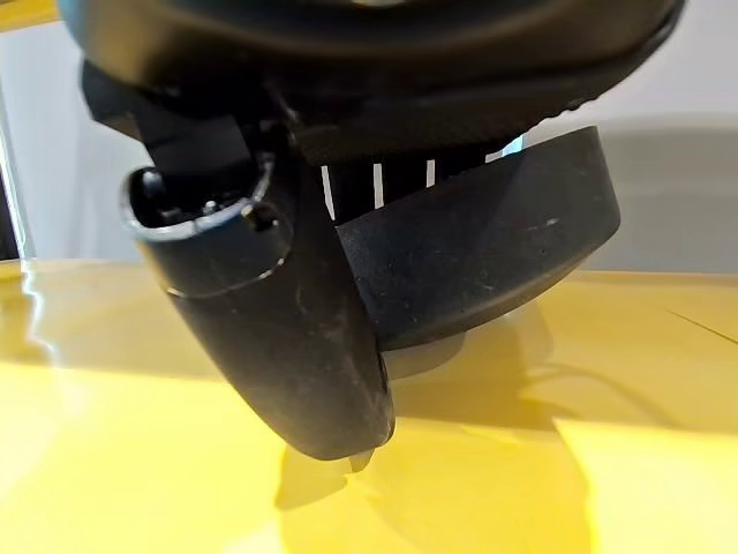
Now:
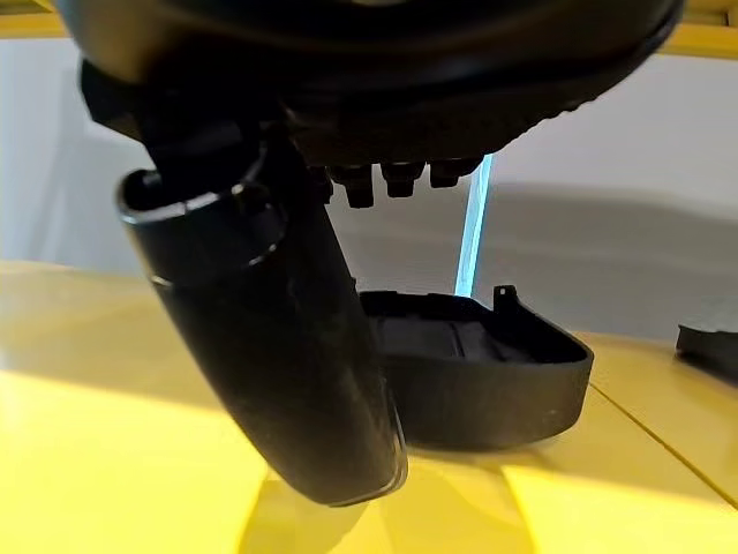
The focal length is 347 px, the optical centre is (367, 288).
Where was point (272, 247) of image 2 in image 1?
on the gripper
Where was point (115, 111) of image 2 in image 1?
on the gripper
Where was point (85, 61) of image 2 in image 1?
on the gripper
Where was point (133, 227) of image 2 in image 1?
on the gripper
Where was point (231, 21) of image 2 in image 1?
on the gripper
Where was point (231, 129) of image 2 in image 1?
on the gripper
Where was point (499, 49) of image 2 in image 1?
on the gripper
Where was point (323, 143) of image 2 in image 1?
on the gripper
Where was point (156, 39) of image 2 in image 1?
on the gripper
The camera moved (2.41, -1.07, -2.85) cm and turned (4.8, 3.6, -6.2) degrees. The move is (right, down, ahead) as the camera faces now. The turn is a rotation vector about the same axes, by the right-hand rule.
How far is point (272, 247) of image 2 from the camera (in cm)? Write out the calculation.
In image 1: it moves with the camera, so can't triangulate
Depth by eye ≈ 5.3 cm
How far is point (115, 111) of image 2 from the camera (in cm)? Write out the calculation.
In image 1: it moves with the camera, so can't triangulate
Depth by eye ≈ 5.0 cm
